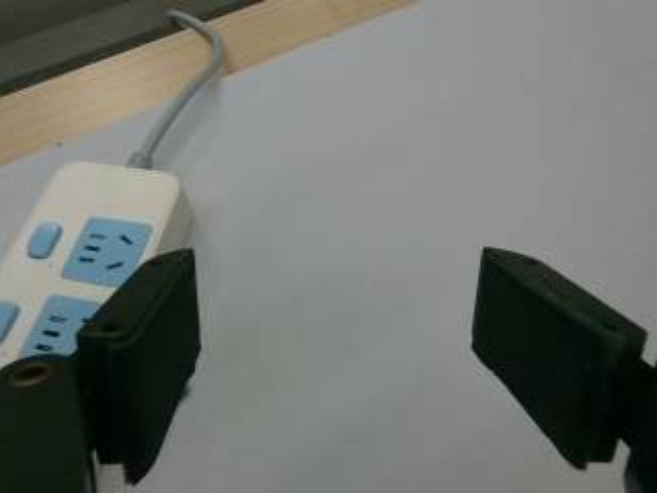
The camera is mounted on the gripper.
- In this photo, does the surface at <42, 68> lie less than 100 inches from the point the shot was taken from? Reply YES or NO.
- YES.
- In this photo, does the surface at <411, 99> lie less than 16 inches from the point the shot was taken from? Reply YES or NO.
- YES.
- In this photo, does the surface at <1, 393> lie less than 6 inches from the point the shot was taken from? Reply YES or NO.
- YES.
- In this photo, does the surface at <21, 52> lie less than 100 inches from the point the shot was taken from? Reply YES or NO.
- YES.
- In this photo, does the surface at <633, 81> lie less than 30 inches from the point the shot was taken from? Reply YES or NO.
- YES.
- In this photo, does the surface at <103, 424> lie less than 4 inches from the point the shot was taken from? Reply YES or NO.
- YES.
